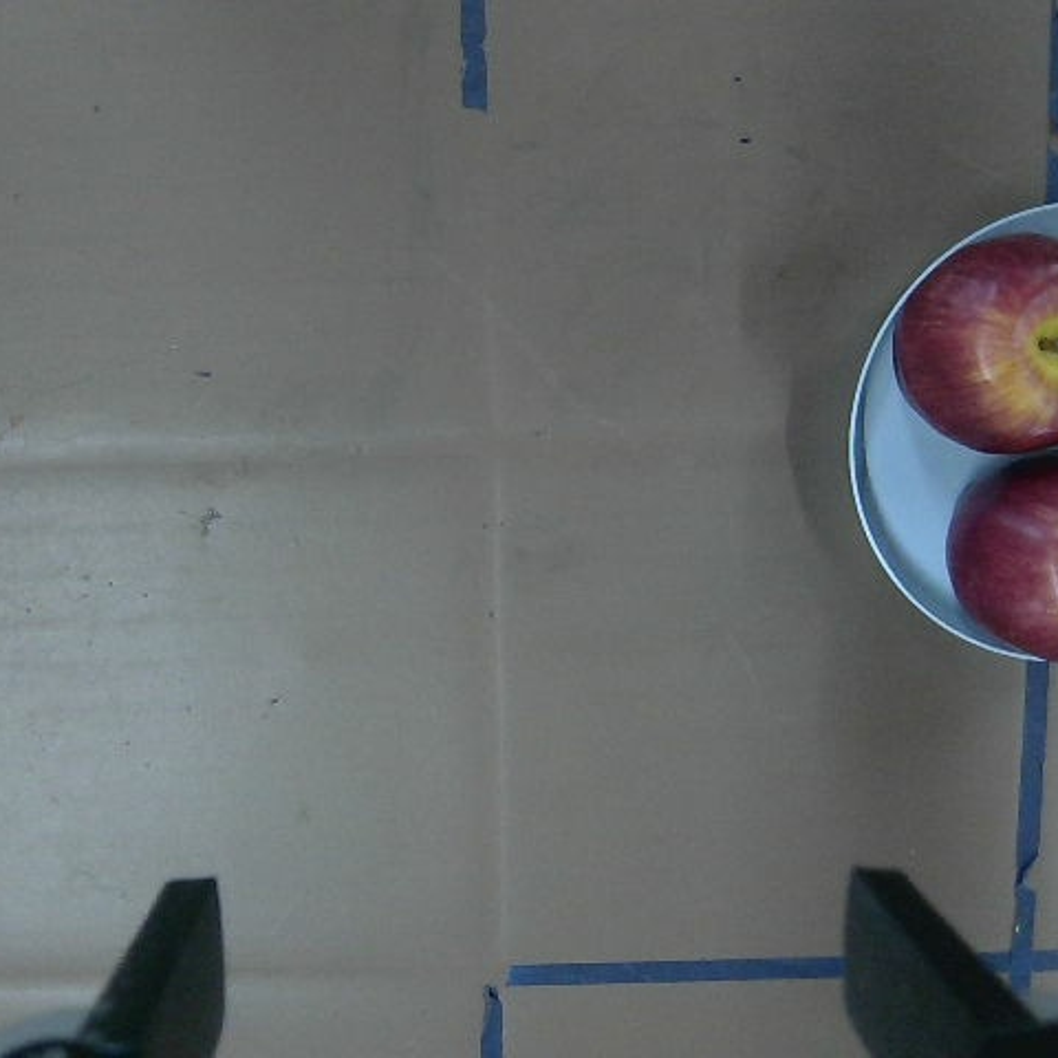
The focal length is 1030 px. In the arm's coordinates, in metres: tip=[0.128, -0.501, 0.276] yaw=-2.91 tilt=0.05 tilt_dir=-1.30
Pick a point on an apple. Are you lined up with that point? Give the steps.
Apple: at (1017, 331)
Where the gripper would land: (484, 627)
Offset right in the image ≈ 0.183 m
Offset up in the image ≈ 0.109 m
Image right, in the arm's axes = (cos(yaw), sin(yaw)) = (cos(-2.91), sin(-2.91)) = (-0.973, -0.230)
Image up, in the arm's axes = (-sin(yaw), cos(yaw)) = (0.230, -0.973)
Move = offset right * image right + offset up * image up = 0.183 * (-0.973, -0.230) + 0.109 * (0.230, -0.973) = (-0.153, -0.148) m
New position = tip + move = (0.128, -0.501) + (-0.153, -0.148) = (-0.025, -0.649) m
Distance to move = sqrt((-0.153)^2 + (-0.148)^2) = 0.213 m
Lined up (within 0.02 m)? 0.213 >= 0.02, so no
